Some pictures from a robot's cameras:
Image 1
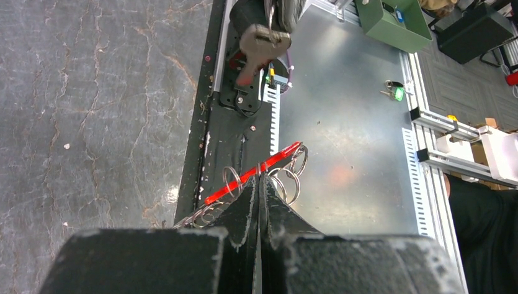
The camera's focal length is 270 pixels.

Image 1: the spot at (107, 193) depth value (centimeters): 35.0
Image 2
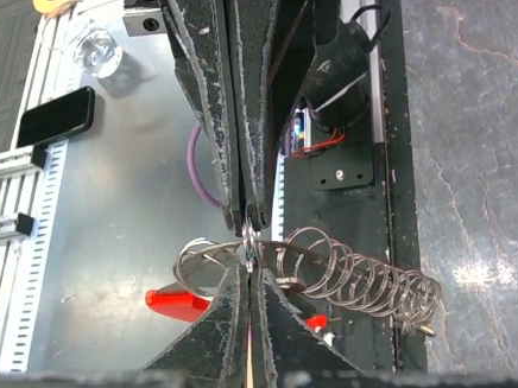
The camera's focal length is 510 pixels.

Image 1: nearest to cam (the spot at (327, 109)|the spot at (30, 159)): spot at (30, 159)
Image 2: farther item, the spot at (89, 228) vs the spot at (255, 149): spot at (89, 228)
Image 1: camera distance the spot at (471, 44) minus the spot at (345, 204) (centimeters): 209.4
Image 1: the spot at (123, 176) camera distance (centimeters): 36.4
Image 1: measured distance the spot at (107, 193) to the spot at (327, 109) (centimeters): 42.8
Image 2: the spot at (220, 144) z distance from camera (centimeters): 13.8
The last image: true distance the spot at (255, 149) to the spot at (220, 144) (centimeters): 1.0
